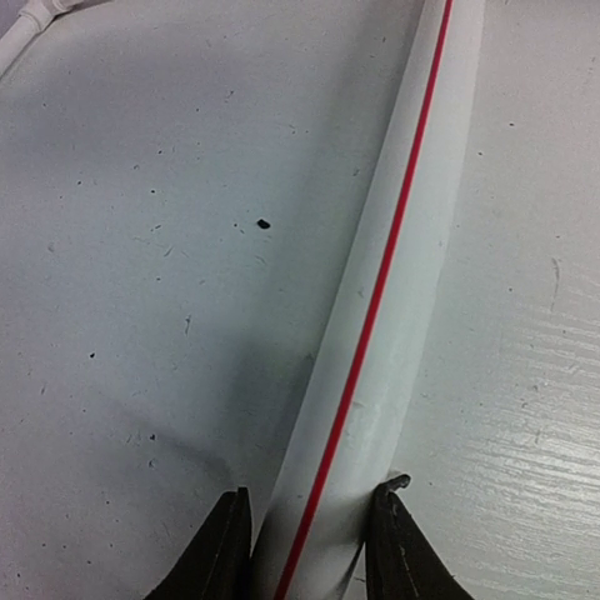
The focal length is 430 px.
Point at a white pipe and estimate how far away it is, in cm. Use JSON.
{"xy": [373, 425], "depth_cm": 9.7}
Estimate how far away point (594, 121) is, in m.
0.122
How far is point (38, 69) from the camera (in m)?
0.247
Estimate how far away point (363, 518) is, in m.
0.089
